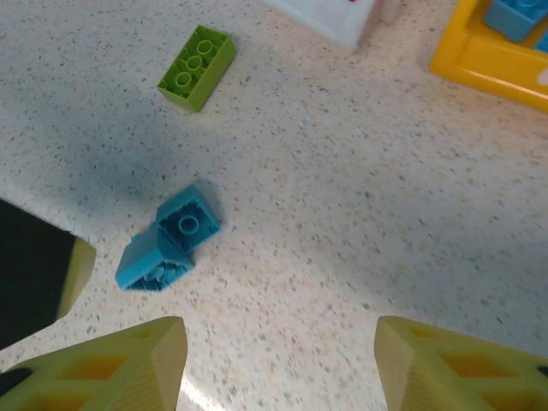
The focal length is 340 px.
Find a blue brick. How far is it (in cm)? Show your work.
Position in the image: (185, 218)
Opposite edges: (171, 199), (203, 242)
Span in the image = sqrt((203 - 171)^2 + (242 - 199)^2) = 54 px
True span: about 3.7 cm
Depth = focal length * true span / span in the image = 340 * 3.7 / 54 = 23.3 cm
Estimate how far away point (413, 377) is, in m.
0.07
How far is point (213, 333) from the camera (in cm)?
22.7
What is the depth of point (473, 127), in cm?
23.2
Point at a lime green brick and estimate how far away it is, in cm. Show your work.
Position in the image: (187, 85)
Opposite edges: (178, 54), (218, 81)
Span in the image = sqrt((218 - 178)^2 + (81 - 54)^2) = 48 px
True span: about 3.8 cm
Depth = focal length * true span / span in the image = 340 * 3.8 / 48 = 26.9 cm
